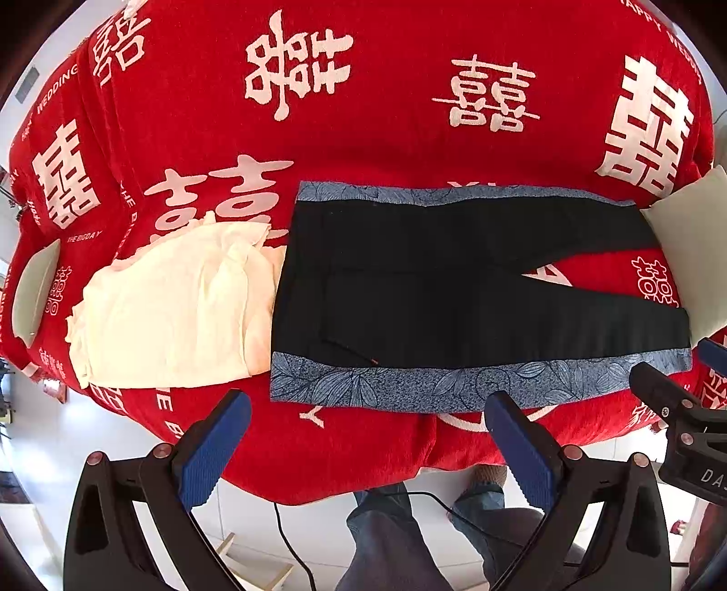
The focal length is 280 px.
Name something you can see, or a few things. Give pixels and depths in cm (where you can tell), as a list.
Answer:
- folded cream garment (173, 309): 39.2 cm
- pale cushion (695, 237)

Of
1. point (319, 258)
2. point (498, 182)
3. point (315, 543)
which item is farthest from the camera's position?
point (315, 543)

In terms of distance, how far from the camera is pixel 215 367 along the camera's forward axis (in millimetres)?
356

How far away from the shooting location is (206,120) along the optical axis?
37.9 cm

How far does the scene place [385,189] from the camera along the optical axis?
47.4cm

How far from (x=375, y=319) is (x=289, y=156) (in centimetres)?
36.8

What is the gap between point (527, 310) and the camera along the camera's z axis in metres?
0.350

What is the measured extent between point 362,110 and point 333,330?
0.372 m

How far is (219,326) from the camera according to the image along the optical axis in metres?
0.373

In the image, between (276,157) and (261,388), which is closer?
(261,388)

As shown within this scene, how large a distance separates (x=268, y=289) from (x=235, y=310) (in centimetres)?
5.9

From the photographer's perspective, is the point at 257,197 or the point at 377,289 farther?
the point at 257,197

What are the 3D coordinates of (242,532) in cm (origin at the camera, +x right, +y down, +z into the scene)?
(-44.6, 80.3, 70.0)

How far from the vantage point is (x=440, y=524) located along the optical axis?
0.654 meters

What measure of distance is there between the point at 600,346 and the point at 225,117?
75.5 cm

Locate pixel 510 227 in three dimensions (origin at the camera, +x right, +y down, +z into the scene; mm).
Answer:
(248, -140, 419)

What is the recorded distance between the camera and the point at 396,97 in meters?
0.373

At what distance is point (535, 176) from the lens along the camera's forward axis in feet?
1.471
